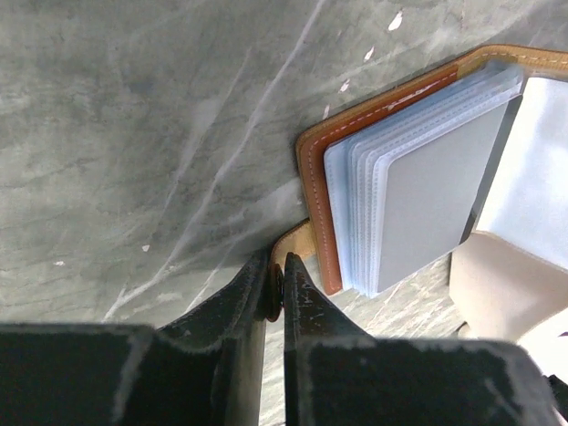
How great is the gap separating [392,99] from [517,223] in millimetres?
89

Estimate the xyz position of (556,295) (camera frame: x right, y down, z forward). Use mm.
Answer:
(132, 40, 185)

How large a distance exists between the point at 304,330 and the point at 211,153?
0.054m

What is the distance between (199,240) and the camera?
129mm

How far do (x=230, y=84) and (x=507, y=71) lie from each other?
8.9 centimetres

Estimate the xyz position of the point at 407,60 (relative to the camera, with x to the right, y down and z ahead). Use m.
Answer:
(0.036, -0.045, 0.115)

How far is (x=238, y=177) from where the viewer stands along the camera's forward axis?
117mm

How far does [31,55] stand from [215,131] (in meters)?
0.042

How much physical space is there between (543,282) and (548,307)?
0.014 m

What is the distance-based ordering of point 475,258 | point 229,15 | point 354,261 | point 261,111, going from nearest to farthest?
1. point 229,15
2. point 261,111
3. point 354,261
4. point 475,258

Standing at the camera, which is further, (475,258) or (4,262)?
(475,258)

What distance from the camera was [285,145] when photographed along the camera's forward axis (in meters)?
0.117

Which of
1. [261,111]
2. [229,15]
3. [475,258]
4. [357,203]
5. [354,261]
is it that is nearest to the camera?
[229,15]

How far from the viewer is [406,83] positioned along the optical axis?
119 millimetres

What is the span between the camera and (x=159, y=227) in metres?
0.117

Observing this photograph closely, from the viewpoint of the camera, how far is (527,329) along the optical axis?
0.186 metres

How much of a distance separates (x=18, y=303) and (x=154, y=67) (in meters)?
0.080

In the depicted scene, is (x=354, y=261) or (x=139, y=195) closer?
(x=139, y=195)

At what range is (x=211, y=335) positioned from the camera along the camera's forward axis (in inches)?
2.92

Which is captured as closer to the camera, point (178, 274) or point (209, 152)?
point (209, 152)

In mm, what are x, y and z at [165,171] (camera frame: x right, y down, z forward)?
(-31, -11, 104)

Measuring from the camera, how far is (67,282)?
11.6 cm

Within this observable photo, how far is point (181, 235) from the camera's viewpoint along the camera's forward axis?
4.87 inches
